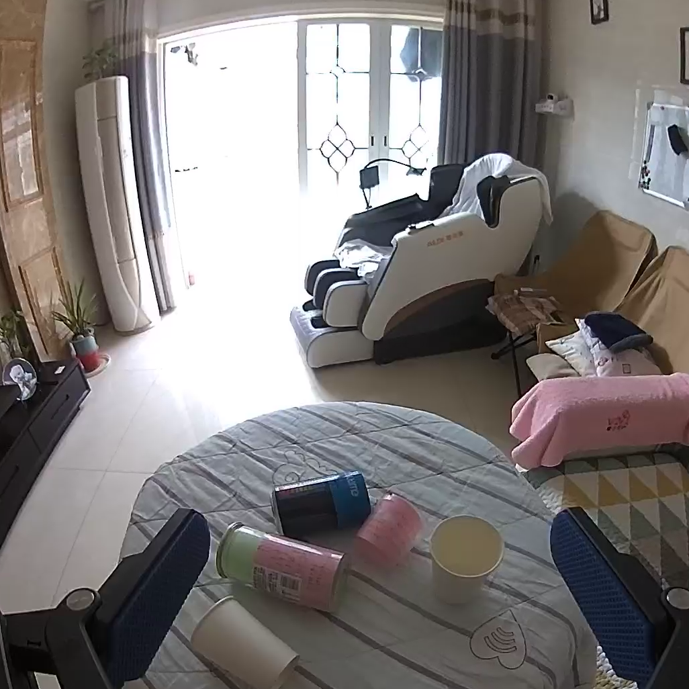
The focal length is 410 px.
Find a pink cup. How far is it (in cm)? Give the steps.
Pixel: (391, 530)
Edges: (370, 562), (409, 502)
Size in pixels = √((409 - 370)² + (562 - 502)²) = 72 px
Physical size ≈ 8.0 cm
Distance from the camera = focal length · physical size / size in pixels = 410 · 8.0 / 72 = 45.6 cm
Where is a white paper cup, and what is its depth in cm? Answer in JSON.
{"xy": [227, 636], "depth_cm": 30.9}
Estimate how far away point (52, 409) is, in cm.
149.9
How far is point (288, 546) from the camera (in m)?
0.396
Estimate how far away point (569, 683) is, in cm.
37.6
